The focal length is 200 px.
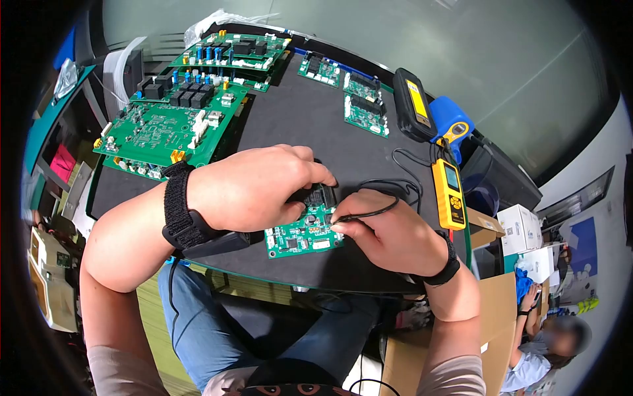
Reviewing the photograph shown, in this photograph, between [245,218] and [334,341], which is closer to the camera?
[245,218]

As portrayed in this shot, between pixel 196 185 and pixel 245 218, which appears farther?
pixel 245 218

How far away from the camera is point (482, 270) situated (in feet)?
2.746

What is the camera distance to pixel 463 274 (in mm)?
214

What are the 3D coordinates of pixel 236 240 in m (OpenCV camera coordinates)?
(-0.084, 0.036, 0.164)

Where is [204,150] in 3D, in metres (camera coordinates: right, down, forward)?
(-0.137, -0.055, 0.184)

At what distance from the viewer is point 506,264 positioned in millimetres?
609

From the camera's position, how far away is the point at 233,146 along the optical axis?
242 millimetres

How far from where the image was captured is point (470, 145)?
1.078 meters

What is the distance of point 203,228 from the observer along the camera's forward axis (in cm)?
12.0

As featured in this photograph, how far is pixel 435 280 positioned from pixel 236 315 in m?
0.564

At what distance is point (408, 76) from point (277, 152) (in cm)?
47.6

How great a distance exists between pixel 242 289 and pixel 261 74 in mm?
977

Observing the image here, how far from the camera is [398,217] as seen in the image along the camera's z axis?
18.6 centimetres

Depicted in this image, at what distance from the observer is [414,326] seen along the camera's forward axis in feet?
2.078

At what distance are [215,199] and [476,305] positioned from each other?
37.4cm

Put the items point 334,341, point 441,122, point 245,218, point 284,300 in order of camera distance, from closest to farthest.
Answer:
point 245,218, point 441,122, point 334,341, point 284,300

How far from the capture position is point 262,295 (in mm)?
931

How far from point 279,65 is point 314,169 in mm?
300

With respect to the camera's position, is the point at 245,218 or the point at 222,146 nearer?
the point at 245,218

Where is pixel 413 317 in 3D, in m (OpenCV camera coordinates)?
(0.306, 0.431, 0.618)

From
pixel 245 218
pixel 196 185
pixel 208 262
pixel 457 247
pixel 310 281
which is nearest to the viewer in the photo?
pixel 196 185

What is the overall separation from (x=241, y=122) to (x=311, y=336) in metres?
0.570
